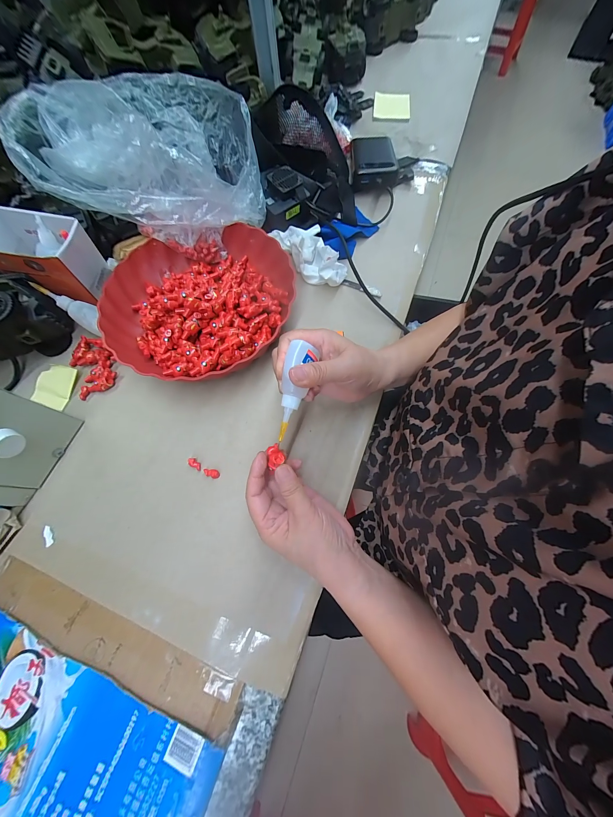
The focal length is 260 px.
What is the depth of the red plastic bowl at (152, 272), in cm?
34.6
